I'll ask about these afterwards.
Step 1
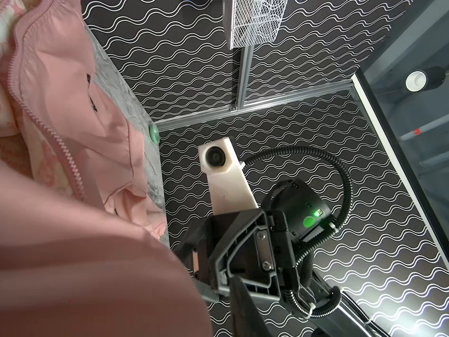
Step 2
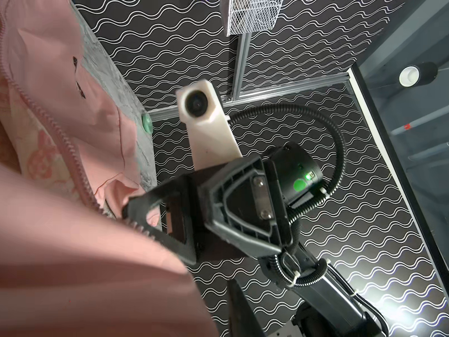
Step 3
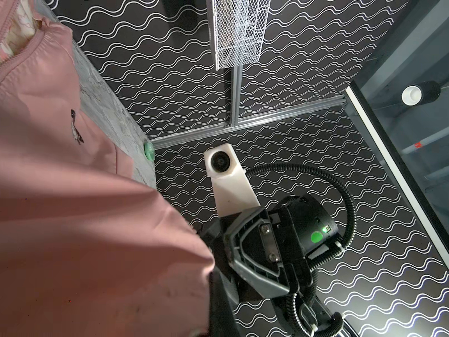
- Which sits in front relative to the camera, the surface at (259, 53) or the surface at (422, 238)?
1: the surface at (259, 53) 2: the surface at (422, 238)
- 1
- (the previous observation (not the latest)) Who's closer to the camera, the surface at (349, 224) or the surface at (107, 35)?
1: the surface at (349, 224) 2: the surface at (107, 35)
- 2
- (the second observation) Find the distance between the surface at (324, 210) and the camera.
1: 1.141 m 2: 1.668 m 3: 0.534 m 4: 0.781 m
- 4
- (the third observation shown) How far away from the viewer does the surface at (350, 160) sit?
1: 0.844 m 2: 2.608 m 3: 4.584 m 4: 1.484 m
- 1
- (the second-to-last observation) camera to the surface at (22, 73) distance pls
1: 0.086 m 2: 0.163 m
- 2
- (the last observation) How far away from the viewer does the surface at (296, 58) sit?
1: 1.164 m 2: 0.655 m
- 2
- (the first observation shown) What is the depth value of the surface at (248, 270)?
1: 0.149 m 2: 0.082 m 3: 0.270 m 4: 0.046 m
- 1
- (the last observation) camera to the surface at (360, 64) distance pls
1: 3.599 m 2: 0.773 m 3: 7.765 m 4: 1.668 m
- 2
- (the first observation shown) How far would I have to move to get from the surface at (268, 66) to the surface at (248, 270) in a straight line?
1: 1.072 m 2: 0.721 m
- 2
